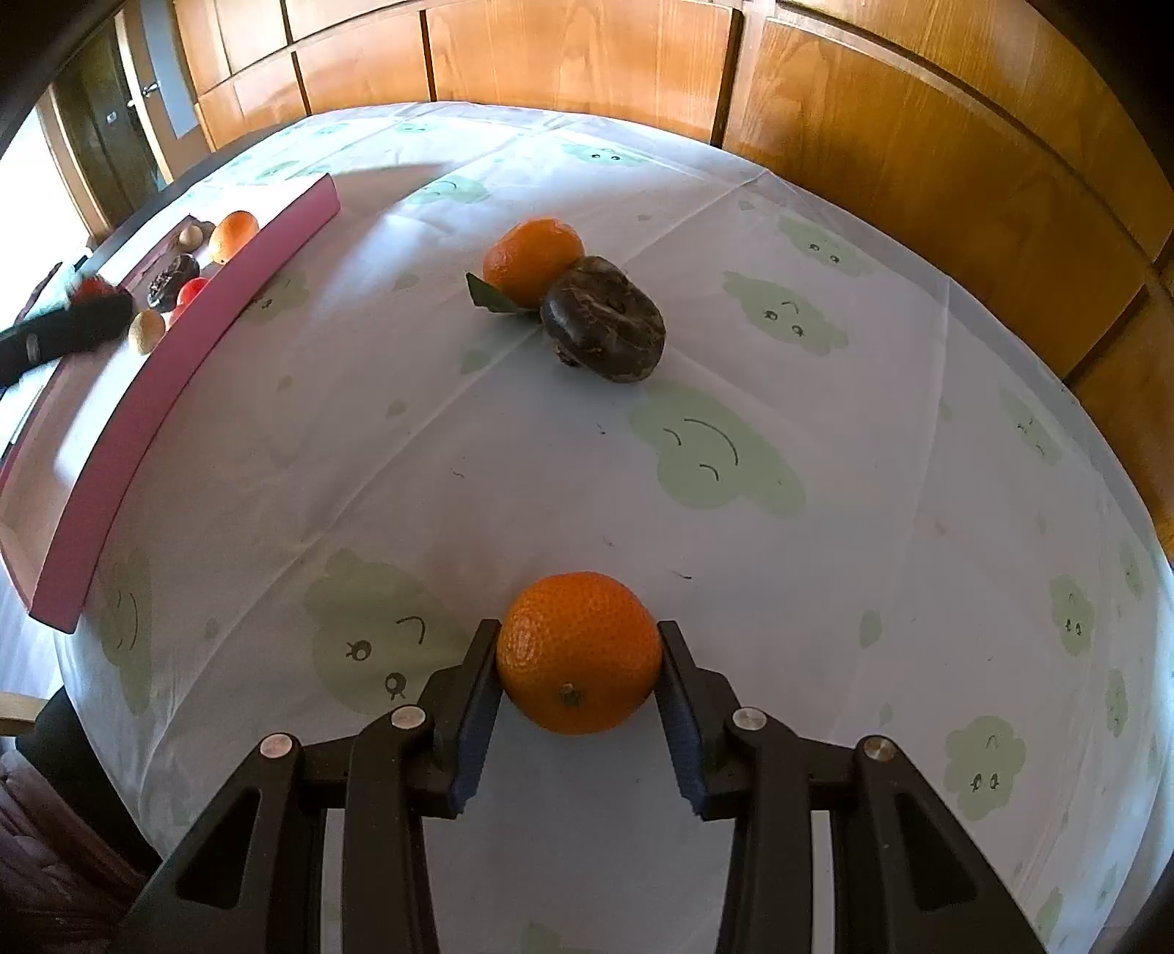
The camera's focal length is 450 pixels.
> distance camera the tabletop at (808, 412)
16.2 cm
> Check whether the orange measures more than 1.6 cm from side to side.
yes
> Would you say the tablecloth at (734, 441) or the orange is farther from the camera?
the tablecloth
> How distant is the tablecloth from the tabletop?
4.0 cm
